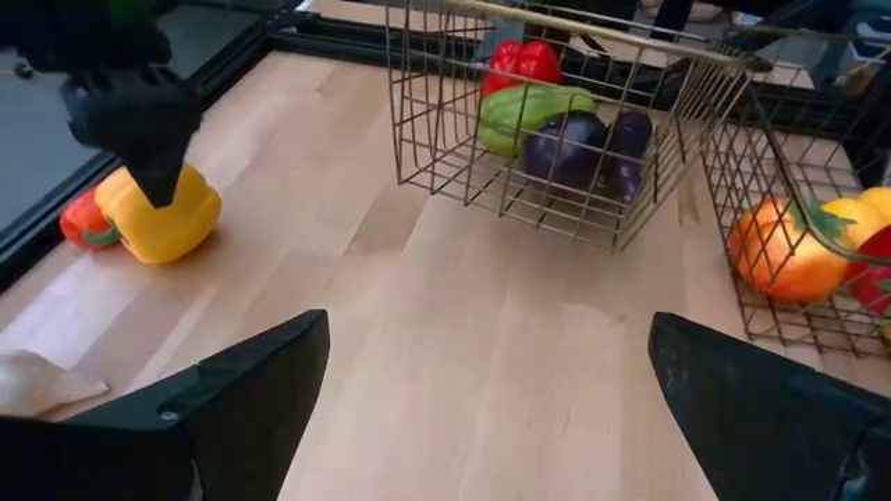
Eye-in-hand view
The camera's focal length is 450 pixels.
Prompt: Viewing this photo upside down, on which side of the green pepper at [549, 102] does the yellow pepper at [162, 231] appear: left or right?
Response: Right.

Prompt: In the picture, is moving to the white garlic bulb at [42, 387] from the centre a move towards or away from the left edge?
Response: Towards.

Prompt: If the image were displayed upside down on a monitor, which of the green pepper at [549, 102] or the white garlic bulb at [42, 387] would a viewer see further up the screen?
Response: The white garlic bulb.

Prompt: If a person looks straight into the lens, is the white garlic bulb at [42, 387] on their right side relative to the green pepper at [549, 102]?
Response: Yes.

